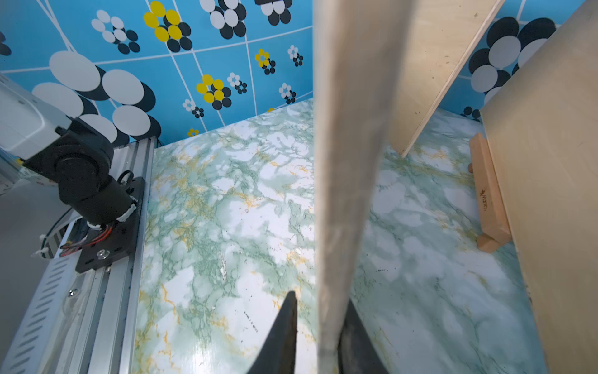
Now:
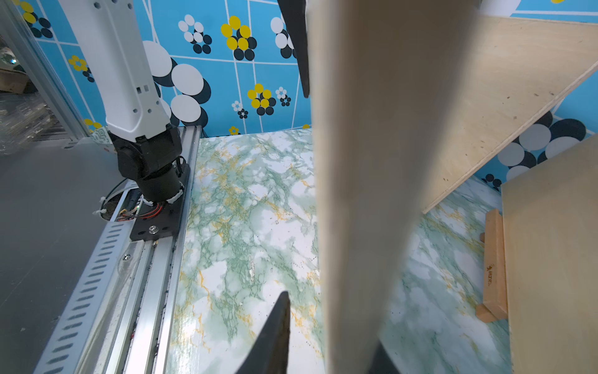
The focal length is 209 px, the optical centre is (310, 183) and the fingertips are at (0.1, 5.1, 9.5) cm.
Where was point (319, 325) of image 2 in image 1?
[306, 306]
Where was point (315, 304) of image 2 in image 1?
[299, 285]
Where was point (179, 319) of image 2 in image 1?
[141, 345]
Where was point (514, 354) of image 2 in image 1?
[526, 274]
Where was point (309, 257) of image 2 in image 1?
[287, 237]
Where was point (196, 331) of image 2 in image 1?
[162, 353]
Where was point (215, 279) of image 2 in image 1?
[180, 289]
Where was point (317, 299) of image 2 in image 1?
[300, 279]
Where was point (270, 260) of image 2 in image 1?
[243, 251]
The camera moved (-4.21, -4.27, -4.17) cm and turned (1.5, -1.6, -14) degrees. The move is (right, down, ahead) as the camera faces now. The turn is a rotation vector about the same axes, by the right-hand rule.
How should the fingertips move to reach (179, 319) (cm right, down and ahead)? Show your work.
In image 1: (141, 345)
Lens distortion: small
With the camera's turn undone = (141, 345) rotated by (-1.5, 1.6, 14) degrees = (113, 305)
Shift in x = 113 - 179 = -66 px
Pixels from centre = 113 - 310 = -197 px
Depth = (focal length * move right - pixels from centre * move ahead) / shift = (209 * (-4.21) - (-197) * (-4.17)) / (-66) = (-879.89 - 821.49) / (-66) = -1701.38 / (-66) = 25.8 cm
Right of the camera: about -16.2 cm
Down from the camera: about 15.7 cm
From the fingertips = (right, down, depth) - fingertips = (-16.2, 15.7, 25.8) - (0.1, 5.1, 9.5) = (-16.3, 10.6, 16.3) cm
Between the fingers? no
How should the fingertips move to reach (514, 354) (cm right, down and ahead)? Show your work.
In image 1: (526, 274)
Lens distortion: small, but non-square pixels can throw off triangulation
Estimated depth: about 21.5 cm
Right of the camera: about 20.9 cm
Down from the camera: about 16.5 cm
From the fingertips = (right, down, depth) - fingertips = (20.9, 16.5, 21.5) - (0.1, 5.1, 9.5) = (20.8, 11.4, 12.0) cm
Between the fingers? no
